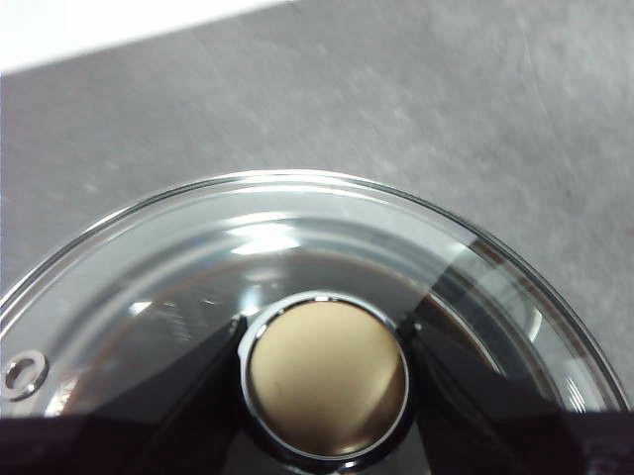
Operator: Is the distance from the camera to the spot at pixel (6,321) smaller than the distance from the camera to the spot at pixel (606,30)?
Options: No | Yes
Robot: Yes
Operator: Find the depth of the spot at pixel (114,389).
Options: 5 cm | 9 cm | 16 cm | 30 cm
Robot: 16 cm
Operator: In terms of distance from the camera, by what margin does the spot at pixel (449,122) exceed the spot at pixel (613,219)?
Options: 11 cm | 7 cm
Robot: 7 cm
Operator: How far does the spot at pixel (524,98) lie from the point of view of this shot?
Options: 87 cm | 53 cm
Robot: 53 cm
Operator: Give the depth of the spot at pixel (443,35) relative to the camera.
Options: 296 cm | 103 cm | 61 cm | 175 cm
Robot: 61 cm
